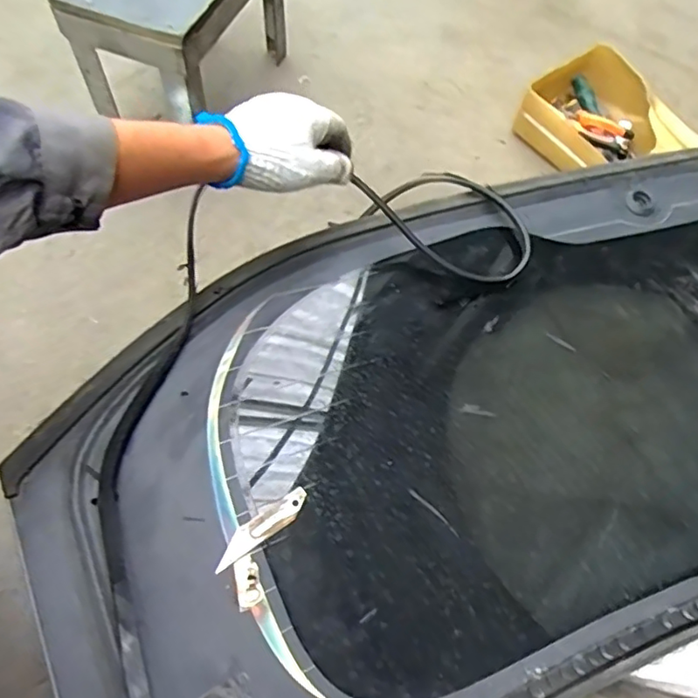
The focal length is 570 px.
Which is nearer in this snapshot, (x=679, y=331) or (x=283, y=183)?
(x=283, y=183)

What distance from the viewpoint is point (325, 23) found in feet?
3.560

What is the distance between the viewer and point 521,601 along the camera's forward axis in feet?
1.394

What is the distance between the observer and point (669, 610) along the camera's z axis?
428 millimetres

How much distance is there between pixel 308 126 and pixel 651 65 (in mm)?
992

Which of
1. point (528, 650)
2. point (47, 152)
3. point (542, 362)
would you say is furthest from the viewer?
point (542, 362)

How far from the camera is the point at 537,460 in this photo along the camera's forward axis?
0.488m

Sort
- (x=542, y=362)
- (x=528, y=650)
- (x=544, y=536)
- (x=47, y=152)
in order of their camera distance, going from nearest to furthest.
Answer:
(x=47, y=152) → (x=528, y=650) → (x=544, y=536) → (x=542, y=362)

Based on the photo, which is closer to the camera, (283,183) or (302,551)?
(302,551)

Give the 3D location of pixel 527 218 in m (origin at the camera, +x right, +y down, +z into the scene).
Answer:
(0.189, -0.136, 0.607)

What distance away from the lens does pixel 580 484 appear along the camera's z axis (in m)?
0.482

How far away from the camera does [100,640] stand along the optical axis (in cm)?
34.6

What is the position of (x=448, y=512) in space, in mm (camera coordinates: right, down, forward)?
(80, 132, 454)

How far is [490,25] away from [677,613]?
1206mm

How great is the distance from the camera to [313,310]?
0.518 metres

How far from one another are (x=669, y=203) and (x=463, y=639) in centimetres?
51.7

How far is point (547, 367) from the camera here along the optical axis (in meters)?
0.535

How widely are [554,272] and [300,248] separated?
0.849 ft

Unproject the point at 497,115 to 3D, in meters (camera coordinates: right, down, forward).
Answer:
(0.266, -0.414, 1.036)

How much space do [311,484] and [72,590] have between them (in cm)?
17.2

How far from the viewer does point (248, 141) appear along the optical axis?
44.0cm

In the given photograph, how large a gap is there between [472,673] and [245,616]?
0.164 meters

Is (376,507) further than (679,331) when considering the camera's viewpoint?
No
